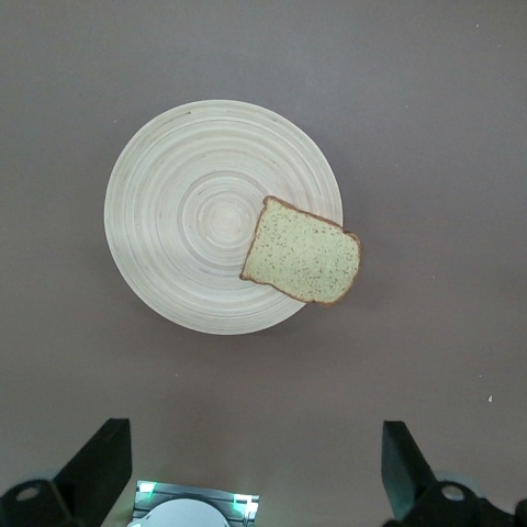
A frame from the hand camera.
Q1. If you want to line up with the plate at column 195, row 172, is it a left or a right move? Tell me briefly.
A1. Left, no doubt.

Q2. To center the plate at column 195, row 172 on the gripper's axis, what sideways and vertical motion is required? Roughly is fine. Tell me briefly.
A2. Move 105 millimetres to the left and 150 millimetres up.

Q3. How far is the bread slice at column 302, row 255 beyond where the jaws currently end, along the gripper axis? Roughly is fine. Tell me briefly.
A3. 382 millimetres in the pointing direction.

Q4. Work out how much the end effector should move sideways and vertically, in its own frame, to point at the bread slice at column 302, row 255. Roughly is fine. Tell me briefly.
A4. It's 31 millimetres to the right and 46 millimetres up.

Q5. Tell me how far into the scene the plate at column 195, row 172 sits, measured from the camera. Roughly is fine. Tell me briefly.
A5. I'd estimate 544 millimetres.

